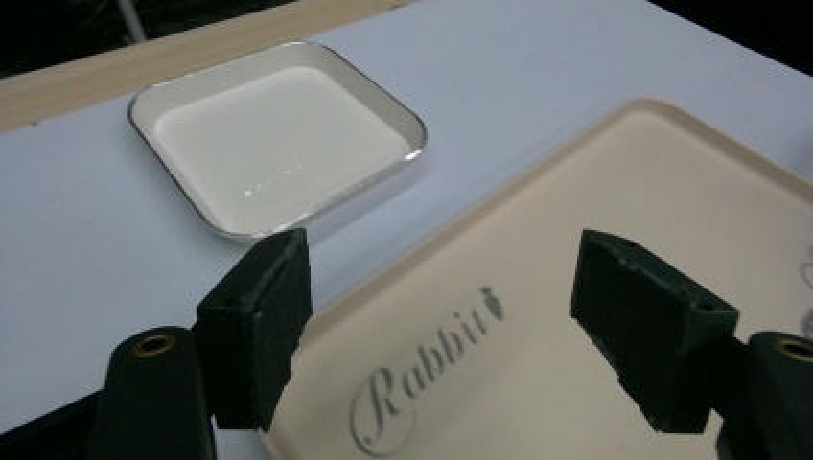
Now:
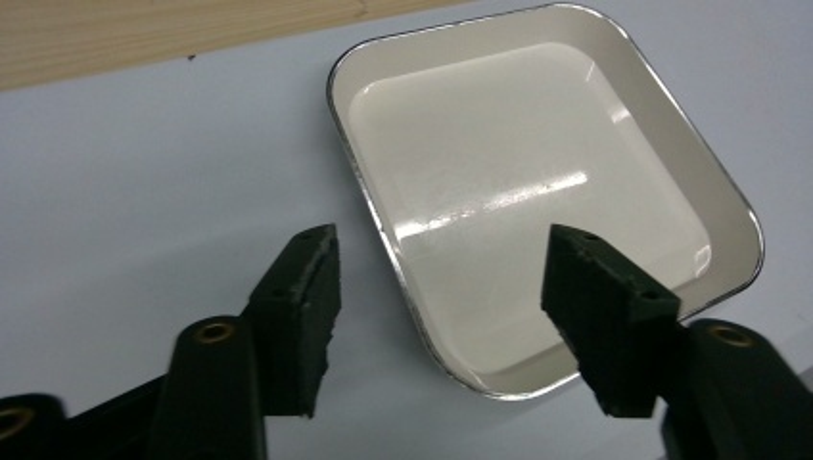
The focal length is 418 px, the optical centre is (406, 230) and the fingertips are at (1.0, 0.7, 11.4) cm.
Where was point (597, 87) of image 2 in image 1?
[330, 85]
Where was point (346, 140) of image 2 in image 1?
[151, 146]
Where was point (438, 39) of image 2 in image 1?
[207, 77]
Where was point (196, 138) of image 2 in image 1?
[43, 167]
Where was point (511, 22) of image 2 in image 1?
[254, 59]
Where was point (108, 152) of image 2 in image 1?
out of view
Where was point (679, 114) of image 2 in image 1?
[376, 85]
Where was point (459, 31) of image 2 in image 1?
[221, 70]
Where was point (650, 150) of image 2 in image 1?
[370, 110]
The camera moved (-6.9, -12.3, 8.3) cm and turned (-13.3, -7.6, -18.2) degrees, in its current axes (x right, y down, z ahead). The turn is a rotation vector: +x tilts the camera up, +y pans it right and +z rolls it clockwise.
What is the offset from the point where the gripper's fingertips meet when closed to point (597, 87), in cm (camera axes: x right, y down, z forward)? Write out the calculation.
Match in image 1: (330, 85)
Lens distortion: small
Corrected for the turn = (330, 85) rotated by (13.3, 7.6, 18.2) degrees = (451, -42)
Disparity in x = 451 - 597 = -146 px
Pixels from centre = 451 - 406 = 45 px
Depth = (focal length × move right - pixels from centre × move ahead) / disparity = (418 × (-6.9) - 45 × 8.3) / (-146) = (-2884.2 - 373.5) / (-146) = -3257.7 / (-146) = 22.3 cm
Right of the camera = (x - centre x) × depth / focal length = (597 - 406) × 22.3 / 418 = 10.2 cm
Down from the camera = (y - centre y) × depth / focal length = (87 - 230) × 22.3 / 418 = -7.6 cm
From the fingertips = (right, down, depth) - fingertips = (10.2, -7.6, 22.3) - (1.0, 0.7, 11.4) = (9.2, -8.3, 10.9) cm
Between the fingers? no
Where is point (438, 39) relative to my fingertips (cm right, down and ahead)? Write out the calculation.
Match in image 1: (207, 77)
Lens distortion: small
Corrected for the turn = (207, 77) rotated by (13.3, 7.6, 18.2) degrees = (326, -87)
Disparity in y = -87 - 39 = -126 px
Pixels from centre = -87 - 230 = -317 px
Depth = (focal length × move down - pixels from centre × move ahead) / disparity = (418 × (-12.3) - (-317) × 8.3) / (-126) = (-5141.4 - (-2631.1)) / (-126) = -2510.3 / (-126) = 19.9 cm
Right of the camera = (x - centre x) × depth / focal length = (438 - 406) × 19.9 / 418 = 1.5 cm
Down from the camera = (y - centre y) × depth / focal length = (39 - 230) × 19.9 / 418 = -9.1 cm
From the fingertips = (right, down, depth) - fingertips = (1.5, -9.1, 19.9) - (1.0, 0.7, 11.4) = (0.5, -9.8, 8.5) cm
Between the fingers? no
